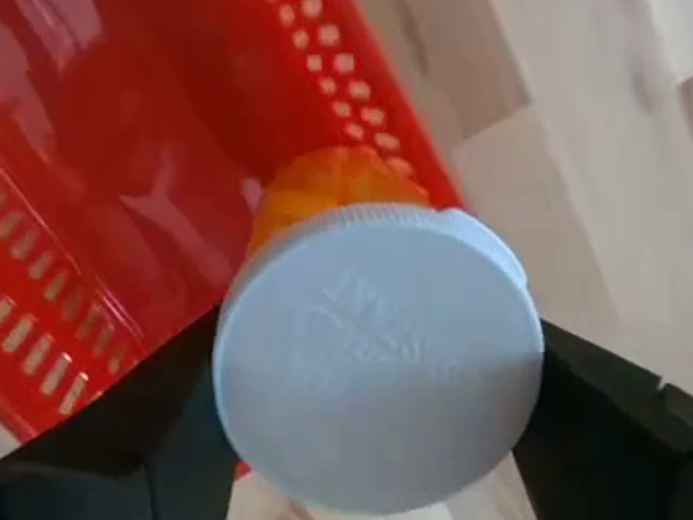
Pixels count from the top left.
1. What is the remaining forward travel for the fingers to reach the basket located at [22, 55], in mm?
76 millimeters
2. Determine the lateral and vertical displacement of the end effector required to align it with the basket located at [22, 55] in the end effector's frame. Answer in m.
0.089 meters to the left; 0.038 meters up
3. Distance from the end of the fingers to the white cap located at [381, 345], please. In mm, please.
28 millimeters
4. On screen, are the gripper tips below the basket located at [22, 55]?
yes
